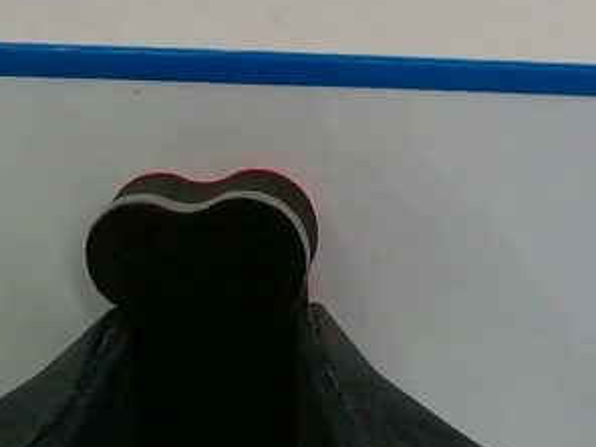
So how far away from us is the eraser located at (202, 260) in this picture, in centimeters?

13.3 cm.

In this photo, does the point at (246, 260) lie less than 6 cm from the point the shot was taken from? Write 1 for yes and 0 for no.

0

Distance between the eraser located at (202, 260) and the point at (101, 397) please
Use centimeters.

3.1 cm.

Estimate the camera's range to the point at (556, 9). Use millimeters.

432 mm.

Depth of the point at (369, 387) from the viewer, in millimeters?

104 mm.

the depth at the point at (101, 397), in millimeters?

110 mm.

